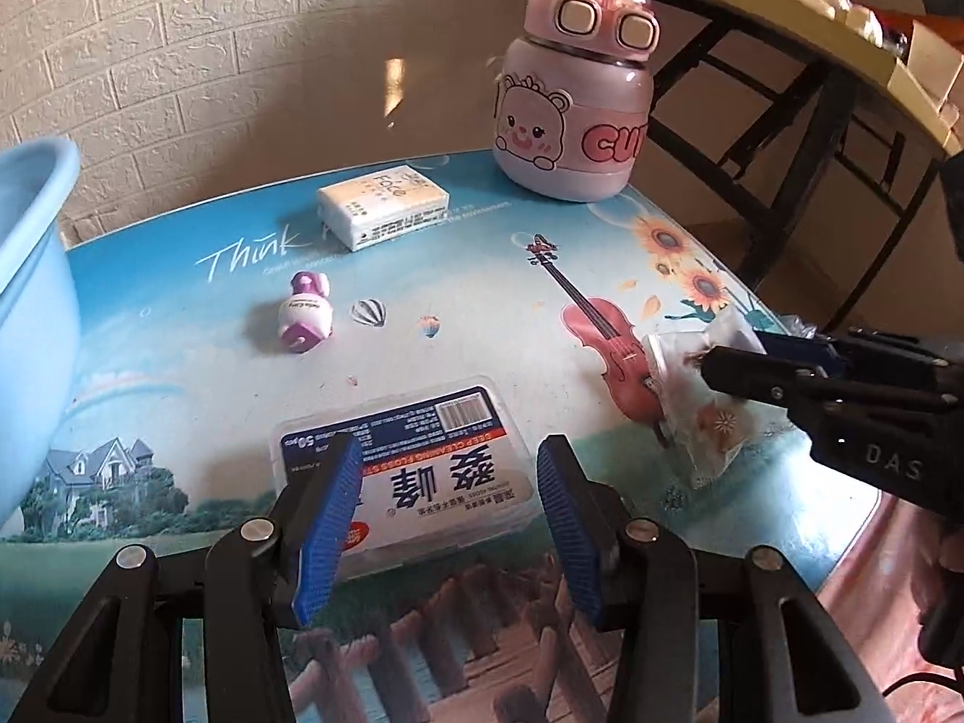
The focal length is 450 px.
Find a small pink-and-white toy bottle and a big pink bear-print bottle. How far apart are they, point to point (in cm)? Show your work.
Small pink-and-white toy bottle: at (303, 321), depth ≈ 17.9 cm
Big pink bear-print bottle: at (574, 108), depth ≈ 23.0 cm
Difference in the image plane ≈ 18.4 cm
Depth difference = 23.0 - 17.9 = 5.1 cm
Total distance = √(difference in the image plane² + depth difference²) = √(18.4² + 5.1²) = 19.1 cm
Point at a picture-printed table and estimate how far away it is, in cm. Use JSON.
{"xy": [162, 310], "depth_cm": 19.6}
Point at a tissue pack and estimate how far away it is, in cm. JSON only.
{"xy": [383, 202], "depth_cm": 22.8}
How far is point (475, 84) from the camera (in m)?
0.665
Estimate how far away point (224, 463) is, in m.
0.146
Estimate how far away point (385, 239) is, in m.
0.239
